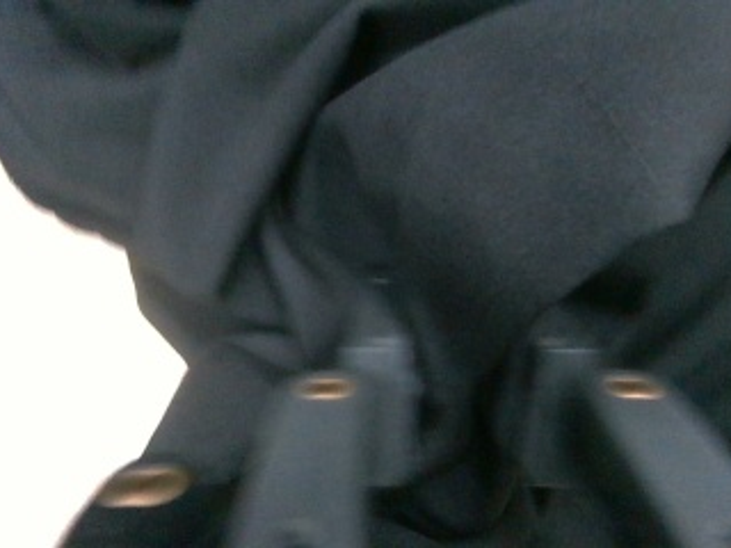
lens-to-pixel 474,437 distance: 3.4 inches
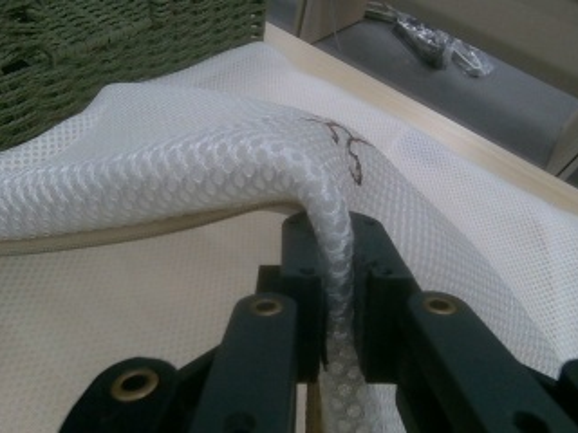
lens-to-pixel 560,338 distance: 10.3 inches
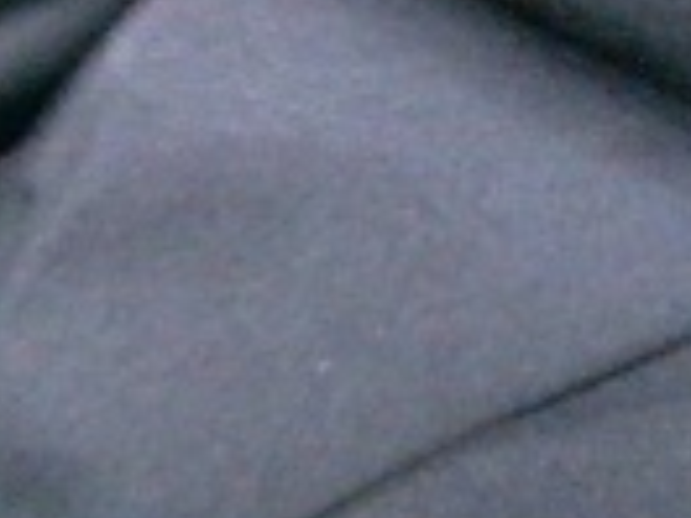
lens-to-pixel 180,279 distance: 3.0 inches
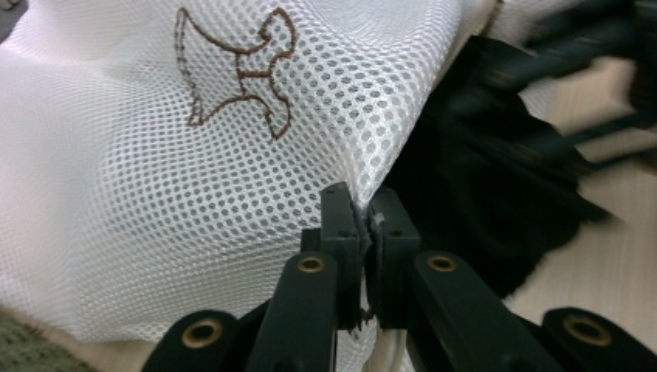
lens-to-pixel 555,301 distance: 9.1 inches
